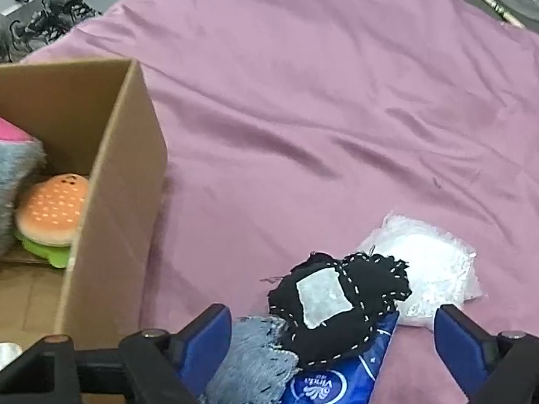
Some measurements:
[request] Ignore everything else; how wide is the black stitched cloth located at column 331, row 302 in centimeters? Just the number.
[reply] 6.5
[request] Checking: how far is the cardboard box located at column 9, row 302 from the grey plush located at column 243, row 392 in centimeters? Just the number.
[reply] 15.5
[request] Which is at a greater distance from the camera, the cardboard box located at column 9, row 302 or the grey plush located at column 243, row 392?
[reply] cardboard box
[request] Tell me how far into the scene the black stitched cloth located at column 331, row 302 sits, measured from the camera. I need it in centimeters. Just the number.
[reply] 19.0
